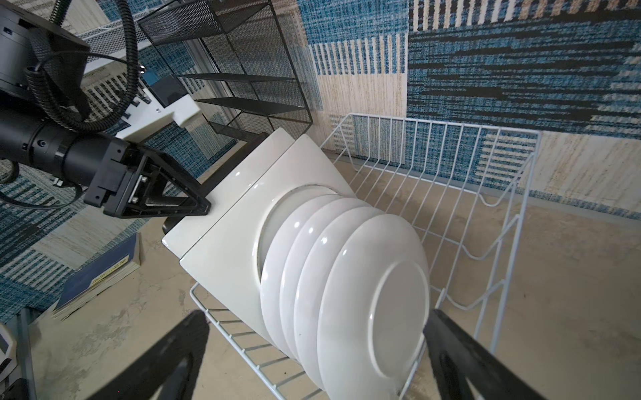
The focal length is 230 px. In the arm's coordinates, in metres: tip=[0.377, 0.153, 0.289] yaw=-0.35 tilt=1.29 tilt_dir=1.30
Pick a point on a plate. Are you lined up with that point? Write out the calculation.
Plate: at (375, 303)
Going straight down, the gripper lands at: (361, 394)
Gap right in the picture: about 0.026 m
Gap up in the picture: about 0.056 m
Picture right, in the arm's axes = (cos(yaw), sin(yaw)) = (cos(-0.35), sin(-0.35)) = (0.939, -0.343)
Picture up, in the arm's axes = (-sin(yaw), cos(yaw)) = (0.343, 0.939)
Move = gap right * picture right + gap up * picture up = 0.026 * (0.939, -0.343) + 0.056 * (0.343, 0.939) = (0.044, 0.044) m
New position = tip + move = (0.377, 0.153) + (0.044, 0.044) = (0.421, 0.197) m
Distance to move = sqrt(0.044^2 + 0.044^2) = 0.062 m
Lined up (within 0.02 m)? 0.062 >= 0.02, so no
